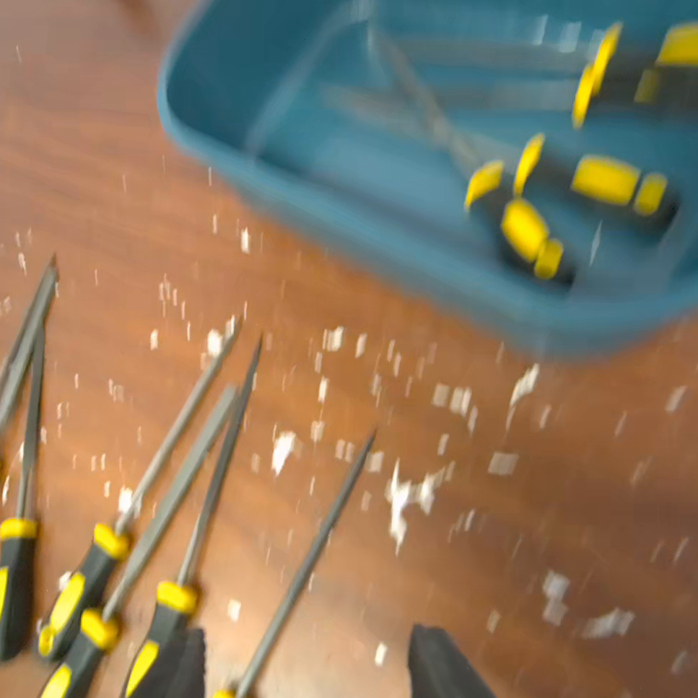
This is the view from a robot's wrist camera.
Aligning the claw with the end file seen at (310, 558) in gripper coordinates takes 8 millimeters right and 68 millimeters down.
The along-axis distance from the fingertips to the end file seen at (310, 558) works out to 93 millimeters.
